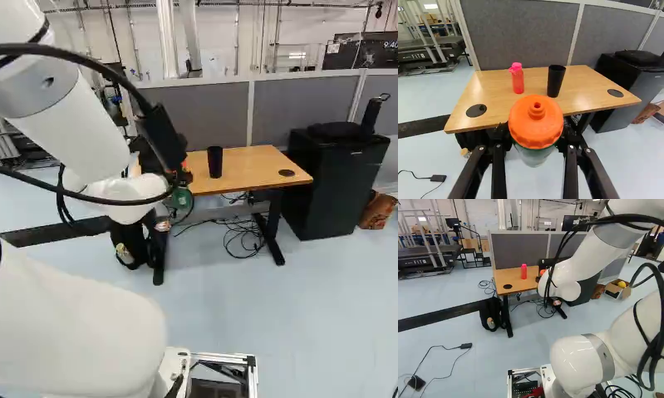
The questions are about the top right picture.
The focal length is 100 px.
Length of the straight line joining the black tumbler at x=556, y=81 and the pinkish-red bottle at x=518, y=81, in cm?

21.2 cm.

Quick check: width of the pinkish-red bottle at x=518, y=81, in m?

0.070 m.

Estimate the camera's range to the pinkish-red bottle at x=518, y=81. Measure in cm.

55.9 cm.

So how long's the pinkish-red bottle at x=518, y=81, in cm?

18.2 cm.

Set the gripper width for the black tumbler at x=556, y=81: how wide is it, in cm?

7.6 cm.

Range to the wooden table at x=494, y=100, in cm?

55.5 cm.

